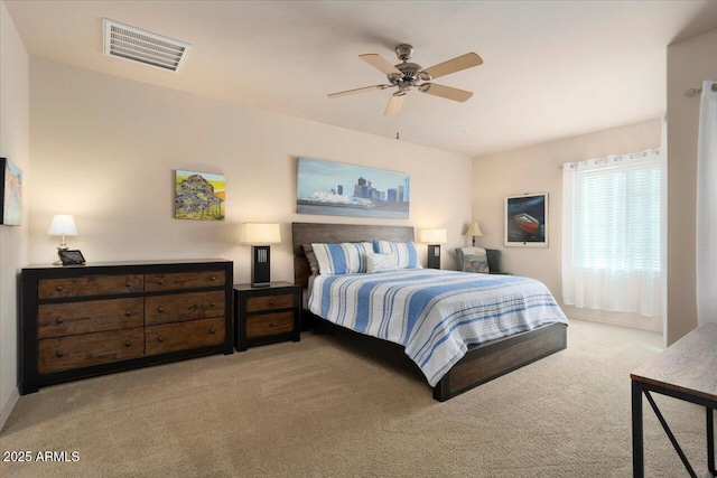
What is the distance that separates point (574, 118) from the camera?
440 centimetres

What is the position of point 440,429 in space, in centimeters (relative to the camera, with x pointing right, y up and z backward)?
(51, -118, -216)

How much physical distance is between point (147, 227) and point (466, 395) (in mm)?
3363

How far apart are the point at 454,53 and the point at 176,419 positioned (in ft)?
11.2

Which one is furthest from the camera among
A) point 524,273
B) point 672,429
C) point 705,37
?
point 524,273

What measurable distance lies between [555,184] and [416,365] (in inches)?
163

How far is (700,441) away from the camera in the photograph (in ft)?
6.60

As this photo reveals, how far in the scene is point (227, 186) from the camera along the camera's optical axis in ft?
13.2

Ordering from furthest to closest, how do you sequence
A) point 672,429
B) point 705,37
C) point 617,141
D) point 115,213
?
point 617,141
point 115,213
point 705,37
point 672,429

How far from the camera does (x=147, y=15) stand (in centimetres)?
244

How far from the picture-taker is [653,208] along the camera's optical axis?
4391 millimetres

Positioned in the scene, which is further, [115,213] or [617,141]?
[617,141]

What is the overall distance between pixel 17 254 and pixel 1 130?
3.06 ft

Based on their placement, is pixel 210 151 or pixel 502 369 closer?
pixel 502 369

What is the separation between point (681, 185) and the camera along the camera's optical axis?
2.73 meters

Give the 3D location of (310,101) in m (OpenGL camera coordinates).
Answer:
(-0.54, 1.56, -3.96)

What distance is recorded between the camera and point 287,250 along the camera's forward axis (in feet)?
14.7

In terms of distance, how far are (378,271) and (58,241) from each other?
3243 millimetres

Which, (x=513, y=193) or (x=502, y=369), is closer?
(x=502, y=369)

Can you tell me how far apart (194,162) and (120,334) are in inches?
73.3

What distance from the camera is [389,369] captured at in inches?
123

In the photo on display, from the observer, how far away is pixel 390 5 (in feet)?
7.60

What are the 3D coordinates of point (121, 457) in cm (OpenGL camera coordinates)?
(-127, -117, -187)
